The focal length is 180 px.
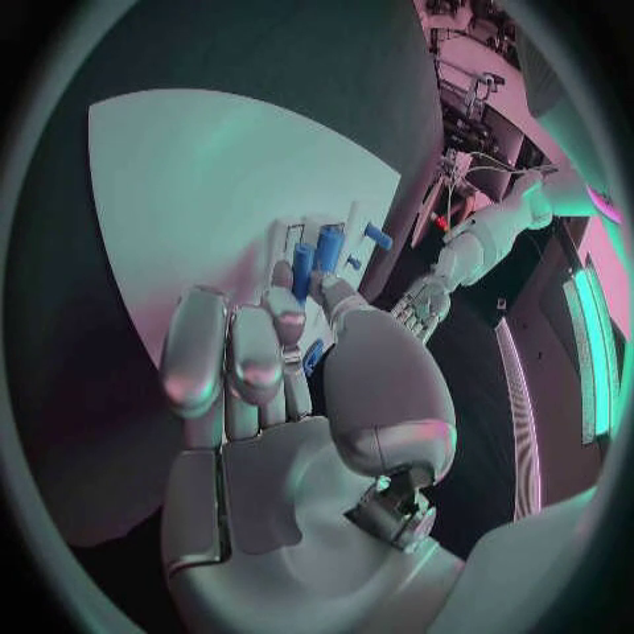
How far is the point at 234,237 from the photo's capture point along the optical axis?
113mm

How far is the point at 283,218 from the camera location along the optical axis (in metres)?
0.139

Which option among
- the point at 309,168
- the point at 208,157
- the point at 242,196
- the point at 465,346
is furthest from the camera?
the point at 465,346

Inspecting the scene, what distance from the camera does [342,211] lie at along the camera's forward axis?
7.87 inches

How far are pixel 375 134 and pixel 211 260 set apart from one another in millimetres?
214

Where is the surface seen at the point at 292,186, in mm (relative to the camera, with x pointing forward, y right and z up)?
(128, -17, 83)

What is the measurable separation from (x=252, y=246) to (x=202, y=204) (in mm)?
50

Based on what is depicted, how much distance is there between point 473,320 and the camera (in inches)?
65.70

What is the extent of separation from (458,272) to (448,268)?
1.14 inches

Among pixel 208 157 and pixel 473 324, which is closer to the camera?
pixel 208 157

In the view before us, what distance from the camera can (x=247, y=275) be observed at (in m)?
0.141

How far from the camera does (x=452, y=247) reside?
0.345 metres

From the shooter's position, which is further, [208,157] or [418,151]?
[418,151]

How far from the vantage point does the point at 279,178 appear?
115 mm

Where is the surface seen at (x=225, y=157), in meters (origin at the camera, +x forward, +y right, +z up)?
(0.079, -0.051, 0.073)

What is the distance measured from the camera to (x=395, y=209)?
35.6cm

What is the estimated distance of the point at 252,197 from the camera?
0.354 ft

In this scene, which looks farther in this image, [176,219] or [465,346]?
[465,346]

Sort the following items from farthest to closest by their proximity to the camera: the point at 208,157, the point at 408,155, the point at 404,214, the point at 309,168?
the point at 404,214 → the point at 408,155 → the point at 309,168 → the point at 208,157

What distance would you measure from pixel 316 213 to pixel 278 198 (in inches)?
2.06

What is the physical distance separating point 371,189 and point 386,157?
49mm

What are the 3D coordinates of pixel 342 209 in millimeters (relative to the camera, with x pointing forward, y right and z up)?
(197, 35, 102)

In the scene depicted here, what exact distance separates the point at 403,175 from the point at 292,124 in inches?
11.91
